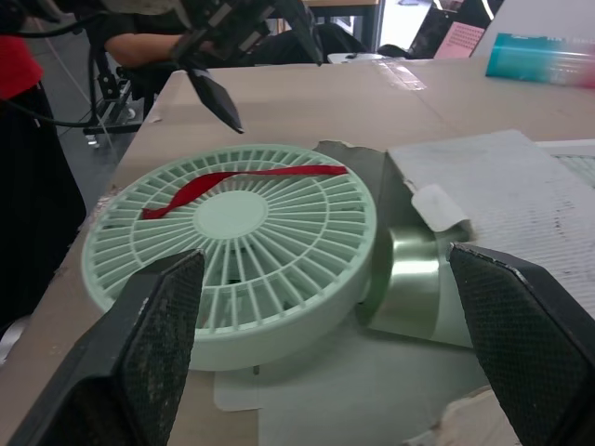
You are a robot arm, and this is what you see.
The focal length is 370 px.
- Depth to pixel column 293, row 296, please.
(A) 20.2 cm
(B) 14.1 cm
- (B) 14.1 cm
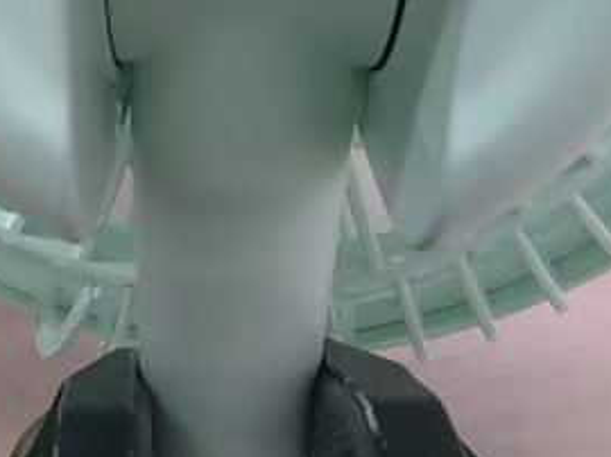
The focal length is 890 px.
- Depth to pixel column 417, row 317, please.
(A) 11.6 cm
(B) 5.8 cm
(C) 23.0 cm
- (A) 11.6 cm
